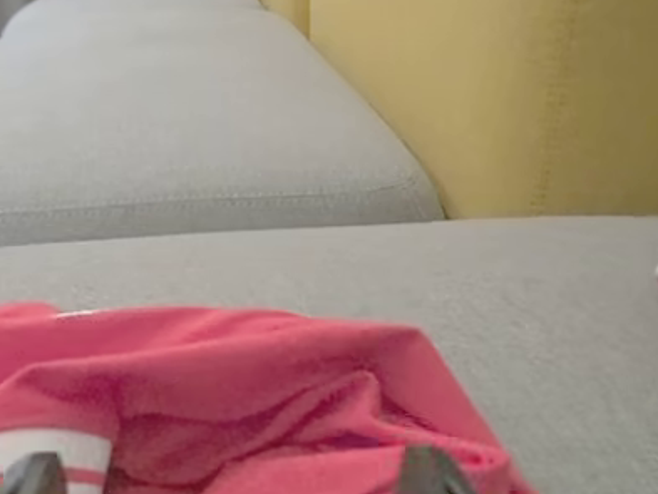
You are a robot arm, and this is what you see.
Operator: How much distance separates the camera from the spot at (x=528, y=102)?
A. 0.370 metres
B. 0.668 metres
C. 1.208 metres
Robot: B
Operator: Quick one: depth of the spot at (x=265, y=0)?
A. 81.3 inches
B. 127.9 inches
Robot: A
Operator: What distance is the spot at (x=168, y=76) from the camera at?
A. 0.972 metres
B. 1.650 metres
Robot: A
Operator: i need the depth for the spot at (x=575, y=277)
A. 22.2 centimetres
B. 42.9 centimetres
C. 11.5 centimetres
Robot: B
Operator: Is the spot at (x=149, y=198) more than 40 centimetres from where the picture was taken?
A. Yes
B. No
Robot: A
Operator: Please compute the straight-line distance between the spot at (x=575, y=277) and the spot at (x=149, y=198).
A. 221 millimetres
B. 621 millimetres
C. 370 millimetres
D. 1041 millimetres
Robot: C
